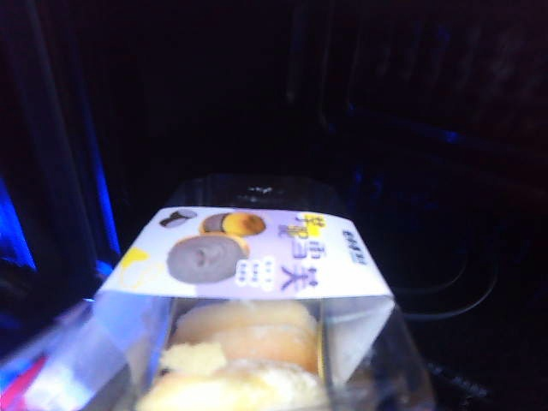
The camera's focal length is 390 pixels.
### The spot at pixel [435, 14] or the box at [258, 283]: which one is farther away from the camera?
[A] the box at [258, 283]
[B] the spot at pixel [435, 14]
[B]

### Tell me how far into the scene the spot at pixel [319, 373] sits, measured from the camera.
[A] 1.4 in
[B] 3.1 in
[B]

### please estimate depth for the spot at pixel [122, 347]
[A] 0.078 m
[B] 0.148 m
[A]

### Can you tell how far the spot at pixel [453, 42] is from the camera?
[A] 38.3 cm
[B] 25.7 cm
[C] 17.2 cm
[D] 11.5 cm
[A]

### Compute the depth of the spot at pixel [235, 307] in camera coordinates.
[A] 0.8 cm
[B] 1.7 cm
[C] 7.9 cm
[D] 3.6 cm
[C]

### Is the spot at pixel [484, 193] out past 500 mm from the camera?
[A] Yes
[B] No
[B]

